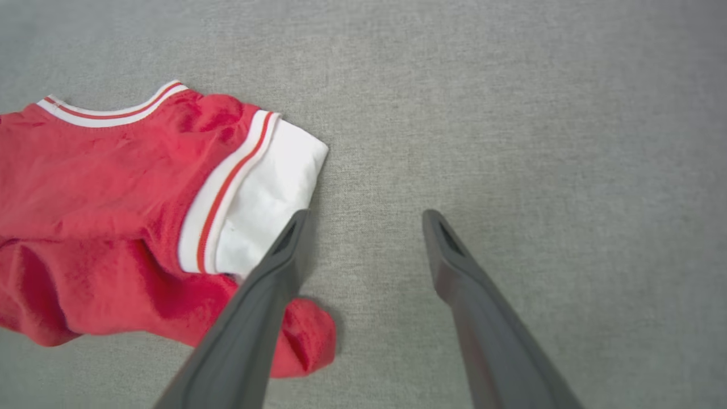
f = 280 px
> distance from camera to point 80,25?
Approximately 26.3 centimeters
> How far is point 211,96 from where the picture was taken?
Approximately 18.1 centimeters
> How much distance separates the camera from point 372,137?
Approximately 17.2 centimeters
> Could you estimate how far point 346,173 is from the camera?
Approximately 17.1 centimeters
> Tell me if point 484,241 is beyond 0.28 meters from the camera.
No
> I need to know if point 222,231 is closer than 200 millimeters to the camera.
Yes
